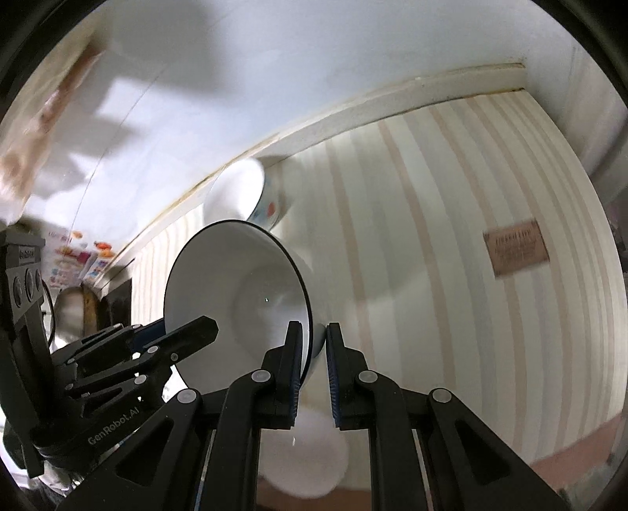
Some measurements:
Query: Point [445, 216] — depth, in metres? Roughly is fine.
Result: 0.22 m or so.
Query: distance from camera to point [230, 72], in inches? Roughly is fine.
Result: It's 7 in away.
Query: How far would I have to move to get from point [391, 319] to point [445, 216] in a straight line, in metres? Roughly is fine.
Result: That's roughly 0.12 m.
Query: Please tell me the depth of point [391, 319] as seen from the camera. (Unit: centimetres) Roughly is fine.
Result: 23 cm, roughly.
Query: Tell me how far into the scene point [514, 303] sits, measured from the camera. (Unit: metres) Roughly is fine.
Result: I'd estimate 0.17 m.
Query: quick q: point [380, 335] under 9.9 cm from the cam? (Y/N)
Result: N
